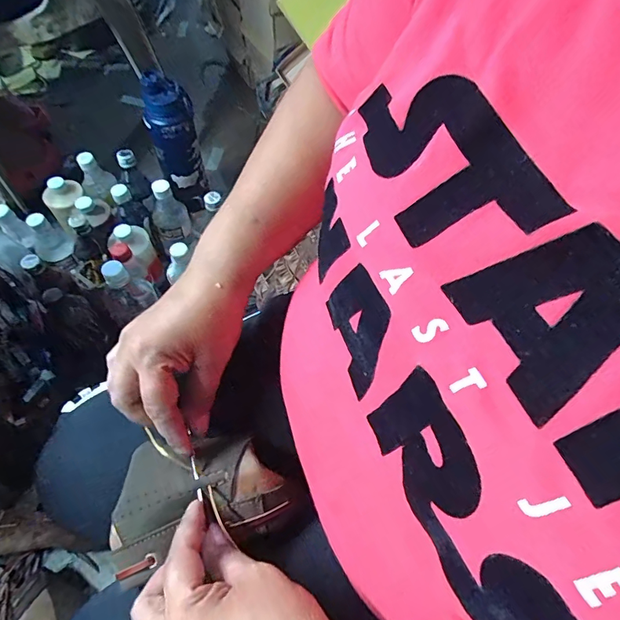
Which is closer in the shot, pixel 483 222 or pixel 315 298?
pixel 483 222

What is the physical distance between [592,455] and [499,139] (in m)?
0.112

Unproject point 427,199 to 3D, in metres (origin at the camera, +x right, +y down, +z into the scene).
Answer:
(0.047, -0.044, 0.169)

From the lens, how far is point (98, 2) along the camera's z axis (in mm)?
745

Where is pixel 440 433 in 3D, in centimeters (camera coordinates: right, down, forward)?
(4.8, 4.5, 15.7)

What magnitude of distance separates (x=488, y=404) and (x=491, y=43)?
0.134 metres

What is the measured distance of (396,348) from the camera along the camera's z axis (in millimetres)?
173

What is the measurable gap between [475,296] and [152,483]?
0.249 meters

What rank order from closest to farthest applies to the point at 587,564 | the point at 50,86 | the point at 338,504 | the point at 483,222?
1. the point at 587,564
2. the point at 483,222
3. the point at 338,504
4. the point at 50,86

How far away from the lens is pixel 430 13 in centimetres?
18.3

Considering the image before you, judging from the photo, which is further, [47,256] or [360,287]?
[47,256]

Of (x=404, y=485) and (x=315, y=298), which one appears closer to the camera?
(x=404, y=485)

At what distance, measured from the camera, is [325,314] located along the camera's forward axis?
23.6 cm

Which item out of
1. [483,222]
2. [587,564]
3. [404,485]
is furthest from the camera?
[404,485]

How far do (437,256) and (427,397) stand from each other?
2.11 inches

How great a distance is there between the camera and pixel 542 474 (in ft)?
0.420

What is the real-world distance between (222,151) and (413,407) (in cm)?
105.9

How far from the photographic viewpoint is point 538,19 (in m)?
0.147

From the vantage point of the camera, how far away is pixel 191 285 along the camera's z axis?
11.64 inches

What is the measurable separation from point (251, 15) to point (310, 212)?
0.950 meters

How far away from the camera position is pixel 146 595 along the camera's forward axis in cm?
24.1

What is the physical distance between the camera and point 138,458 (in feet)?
1.005

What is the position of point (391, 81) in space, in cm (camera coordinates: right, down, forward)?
(3.8, -10.8, 20.1)
